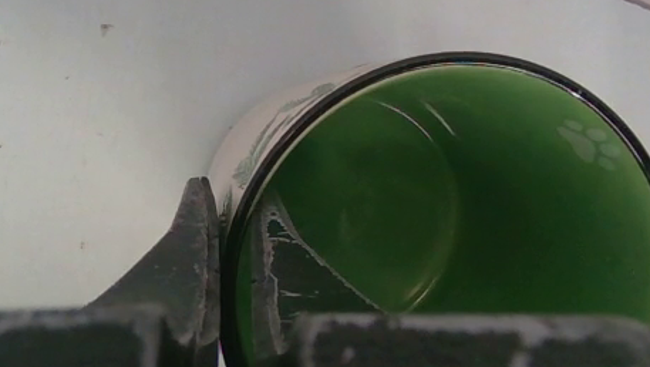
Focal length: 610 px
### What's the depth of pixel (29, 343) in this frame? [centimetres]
Around 3.2 cm.

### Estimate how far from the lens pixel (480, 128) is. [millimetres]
Estimated at 173 mm.

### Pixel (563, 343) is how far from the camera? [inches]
Roughly 1.4 in.

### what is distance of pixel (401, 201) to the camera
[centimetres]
19.9 cm, roughly.

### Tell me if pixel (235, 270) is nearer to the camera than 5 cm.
no

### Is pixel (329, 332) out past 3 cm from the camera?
yes

